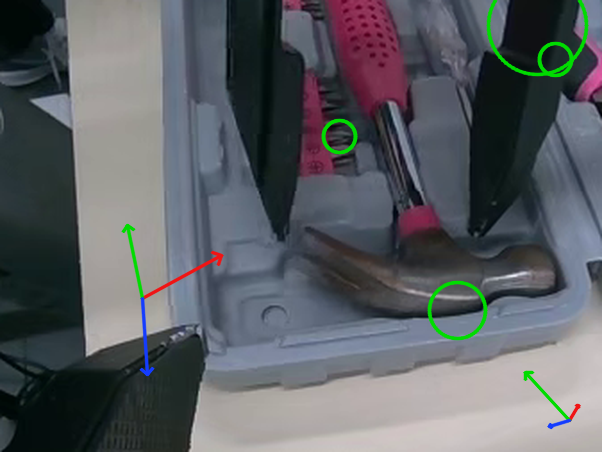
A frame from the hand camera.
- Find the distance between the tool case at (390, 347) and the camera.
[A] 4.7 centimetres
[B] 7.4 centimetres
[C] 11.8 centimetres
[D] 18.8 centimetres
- [D] 18.8 centimetres
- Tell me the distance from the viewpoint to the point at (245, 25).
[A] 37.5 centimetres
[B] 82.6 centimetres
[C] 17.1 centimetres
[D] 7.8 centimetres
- [C] 17.1 centimetres
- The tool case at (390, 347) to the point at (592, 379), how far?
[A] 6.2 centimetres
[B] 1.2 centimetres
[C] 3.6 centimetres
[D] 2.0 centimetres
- [A] 6.2 centimetres
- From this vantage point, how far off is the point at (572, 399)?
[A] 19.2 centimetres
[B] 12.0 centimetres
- [A] 19.2 centimetres
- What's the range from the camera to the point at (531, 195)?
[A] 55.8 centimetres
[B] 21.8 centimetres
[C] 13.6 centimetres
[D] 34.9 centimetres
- [B] 21.8 centimetres
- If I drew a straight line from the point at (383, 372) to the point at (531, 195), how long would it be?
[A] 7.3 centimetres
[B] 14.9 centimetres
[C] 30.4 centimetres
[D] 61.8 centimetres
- [A] 7.3 centimetres
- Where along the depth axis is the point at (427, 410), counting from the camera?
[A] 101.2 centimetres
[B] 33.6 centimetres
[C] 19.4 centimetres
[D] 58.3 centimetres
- [C] 19.4 centimetres
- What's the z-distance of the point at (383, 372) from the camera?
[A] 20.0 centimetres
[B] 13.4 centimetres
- [A] 20.0 centimetres
